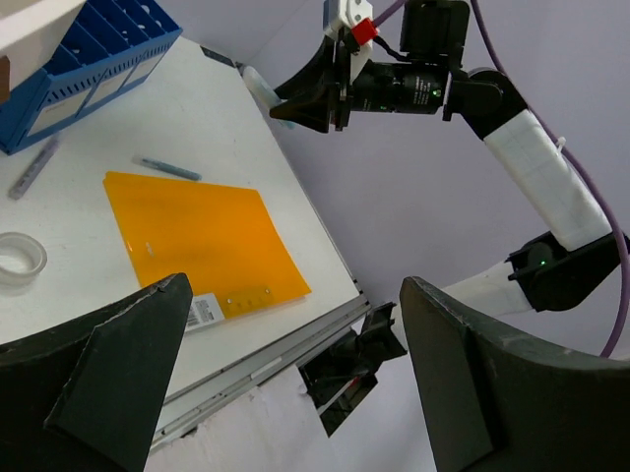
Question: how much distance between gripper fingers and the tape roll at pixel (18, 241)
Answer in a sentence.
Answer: The distance separating the tape roll at pixel (18, 241) from the fingertips is 0.377 metres.

